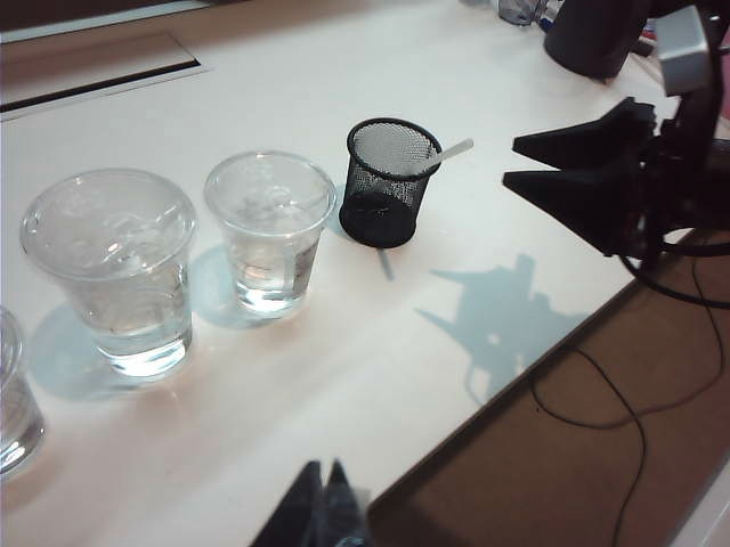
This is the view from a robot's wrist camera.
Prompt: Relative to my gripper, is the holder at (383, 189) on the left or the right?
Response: Should be right.

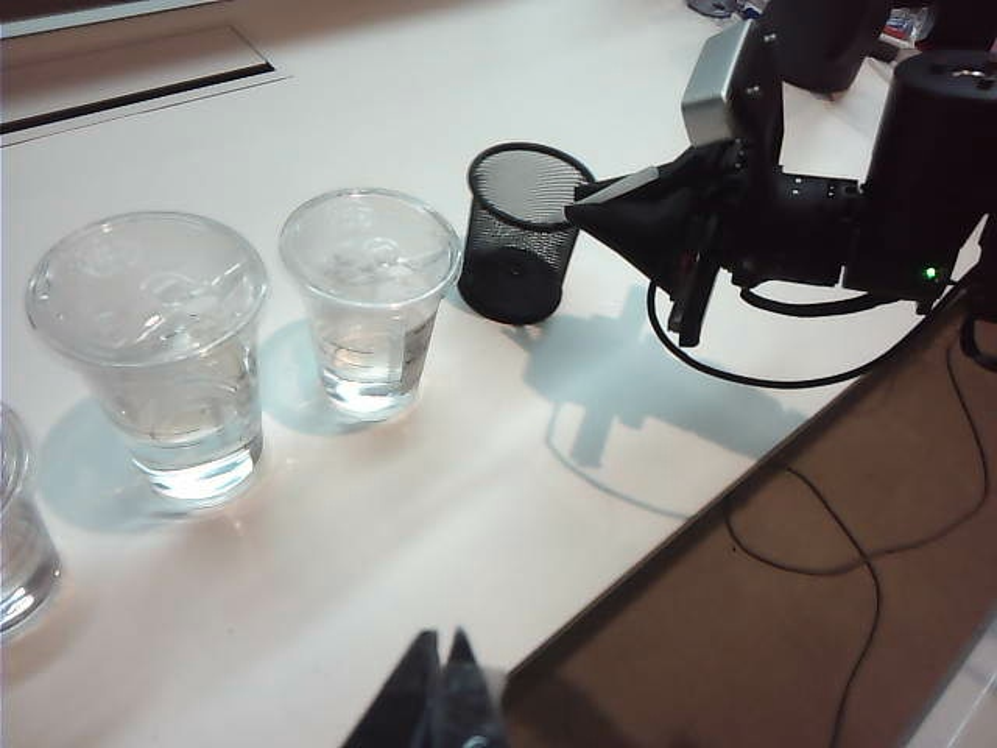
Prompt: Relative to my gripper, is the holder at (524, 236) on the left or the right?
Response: Should be right.

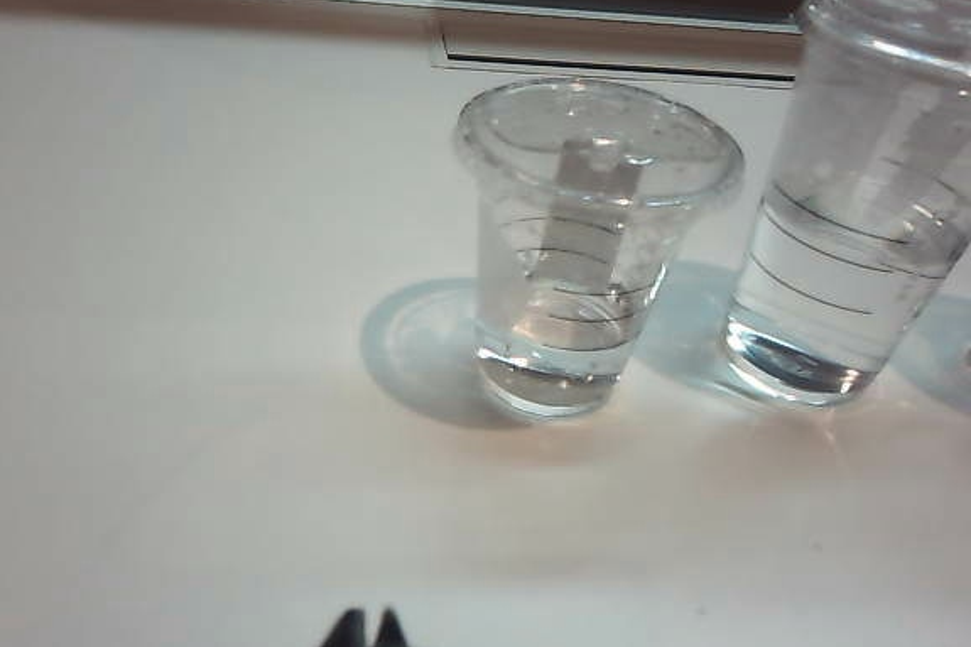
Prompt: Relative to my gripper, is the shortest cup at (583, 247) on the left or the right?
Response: Should be right.

